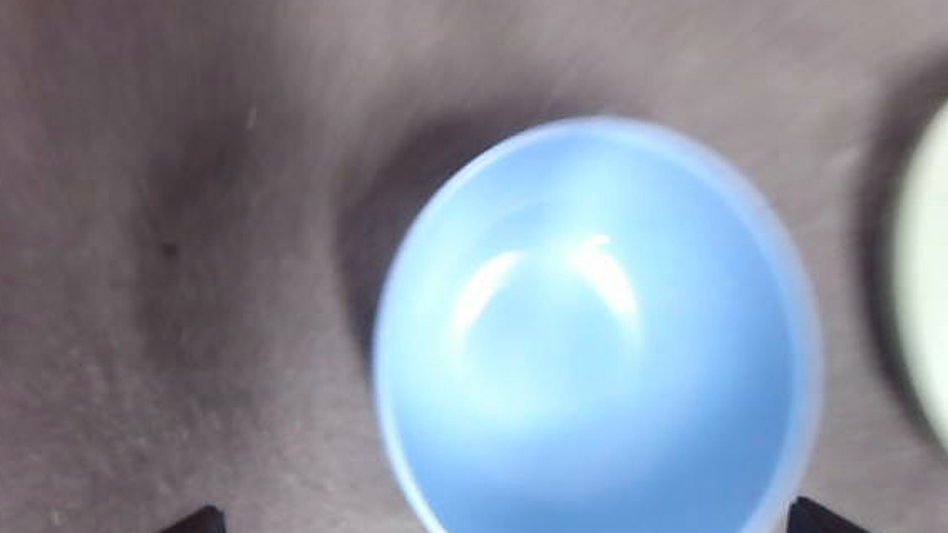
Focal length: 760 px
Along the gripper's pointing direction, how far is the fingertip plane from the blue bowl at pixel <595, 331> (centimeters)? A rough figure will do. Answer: 14 cm.
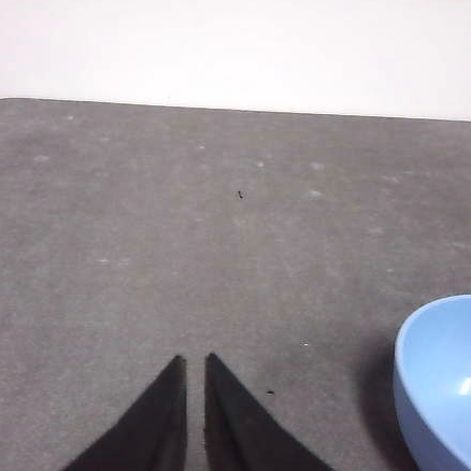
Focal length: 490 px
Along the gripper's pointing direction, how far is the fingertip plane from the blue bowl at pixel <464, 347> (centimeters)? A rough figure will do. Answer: 13 cm.
